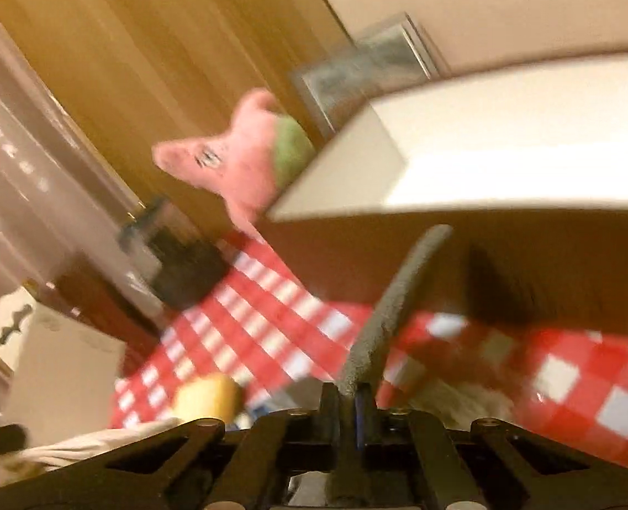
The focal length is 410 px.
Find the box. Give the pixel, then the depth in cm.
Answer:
(511, 265), 23.6 cm

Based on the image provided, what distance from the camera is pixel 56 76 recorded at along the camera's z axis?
52.3 centimetres

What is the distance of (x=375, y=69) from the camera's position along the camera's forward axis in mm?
602

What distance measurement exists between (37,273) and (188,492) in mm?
1520

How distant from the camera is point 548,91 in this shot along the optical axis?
0.347m

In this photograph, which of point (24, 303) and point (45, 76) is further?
point (24, 303)

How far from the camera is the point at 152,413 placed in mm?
470

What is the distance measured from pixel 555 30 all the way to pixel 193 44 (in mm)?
552

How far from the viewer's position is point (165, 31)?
589 millimetres

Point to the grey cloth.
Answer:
(390, 298)

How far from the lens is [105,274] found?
55.9cm

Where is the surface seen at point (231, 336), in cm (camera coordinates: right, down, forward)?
(-10.3, 10.0, 49.4)

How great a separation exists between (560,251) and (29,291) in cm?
142.8

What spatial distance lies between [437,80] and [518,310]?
0.286m

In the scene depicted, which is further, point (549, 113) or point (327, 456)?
point (549, 113)

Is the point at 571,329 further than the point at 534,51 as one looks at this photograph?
No

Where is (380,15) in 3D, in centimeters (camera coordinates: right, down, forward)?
(10.7, -42.5, 63.3)

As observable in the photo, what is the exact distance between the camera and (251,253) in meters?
0.630

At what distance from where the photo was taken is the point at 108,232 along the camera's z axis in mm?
1374
